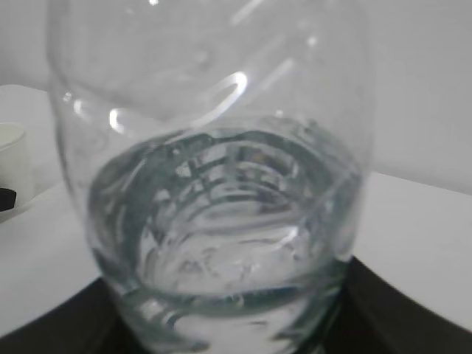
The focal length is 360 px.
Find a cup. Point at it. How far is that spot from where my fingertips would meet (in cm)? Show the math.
Where the fingertips would meet: pixel (234, 239), depth ≈ 12.1 cm
Cup: pixel (15, 164), depth ≈ 42.2 cm
Ahead = object depth − fingertip depth = 42.2 − 12.1 = 30.1 cm
Right of the fingertips ≈ -25.5 cm
Down from the fingertips ≈ -2.5 cm
Straight-line distance = √(ahead² + right² + down²) = √(30.1² + (-25.5)² + (-2.5)²) = 39.5 cm
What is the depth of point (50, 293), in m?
0.33
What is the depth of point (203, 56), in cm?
43.7
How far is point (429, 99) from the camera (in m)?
0.44
